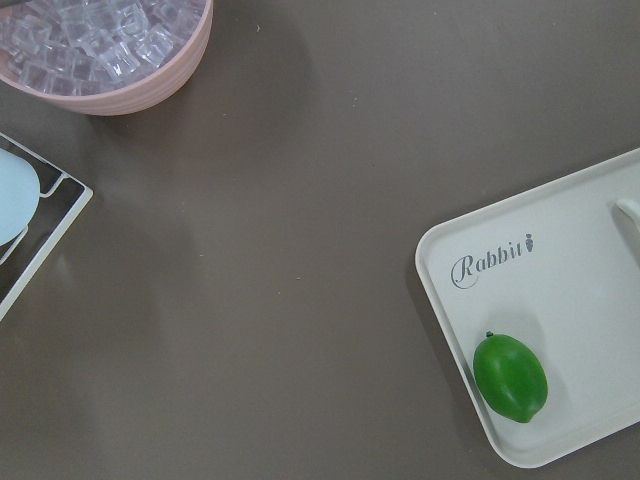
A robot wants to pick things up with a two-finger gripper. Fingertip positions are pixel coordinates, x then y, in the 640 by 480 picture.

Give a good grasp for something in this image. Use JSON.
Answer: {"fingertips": [[491, 427], [509, 325]]}

